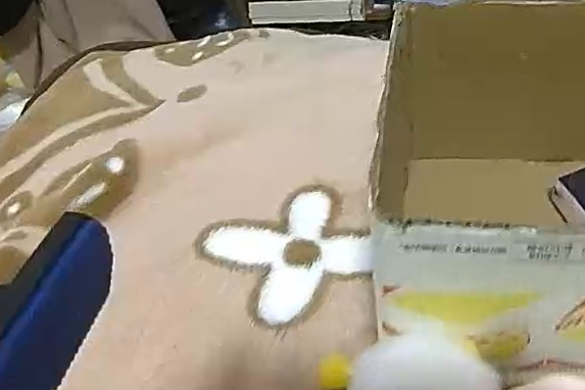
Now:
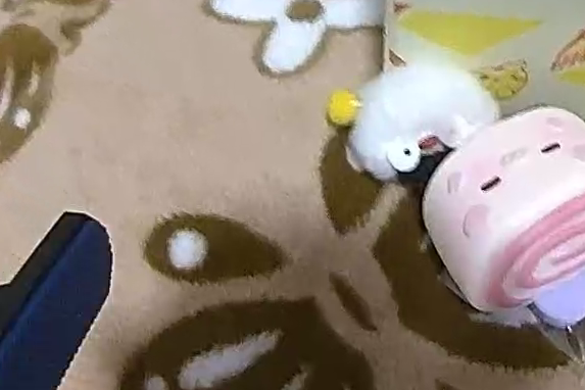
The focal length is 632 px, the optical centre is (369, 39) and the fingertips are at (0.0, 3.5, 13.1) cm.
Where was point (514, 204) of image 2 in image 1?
out of view
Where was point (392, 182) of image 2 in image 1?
out of view
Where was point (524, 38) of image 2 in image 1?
[524, 309]
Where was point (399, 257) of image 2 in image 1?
out of view
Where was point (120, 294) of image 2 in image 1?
out of view
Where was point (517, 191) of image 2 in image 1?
out of view
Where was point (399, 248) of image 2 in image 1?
out of view
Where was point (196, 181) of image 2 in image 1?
out of view
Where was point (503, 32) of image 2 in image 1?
[501, 305]
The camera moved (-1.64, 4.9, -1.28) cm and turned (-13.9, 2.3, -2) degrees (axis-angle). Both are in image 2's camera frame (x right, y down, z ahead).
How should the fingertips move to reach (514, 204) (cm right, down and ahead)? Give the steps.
In image 1: out of view, so can't triangulate
Depth by eye ≈ 20.9 cm
Right of the camera ≈ 5.0 cm
Down from the camera ≈ 5.7 cm
Offset = (right, down, depth) − fingertips = (5.0, 5.7, 20.9) − (0.0, 3.5, 13.1) = (5.0, 2.2, 7.8) cm
If I closed now, would that point be between the fingertips? no
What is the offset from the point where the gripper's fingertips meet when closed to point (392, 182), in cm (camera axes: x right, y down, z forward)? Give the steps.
In image 1: out of view, so can't triangulate
Depth by eye ≈ 28.0 cm
Right of the camera ≈ 1.0 cm
Down from the camera ≈ 6.5 cm
Offset = (right, down, depth) − fingertips = (1.0, 6.5, 28.0) − (0.0, 3.5, 13.1) = (1.0, 3.0, 14.9) cm
If I closed now, would that point be between the fingertips? no
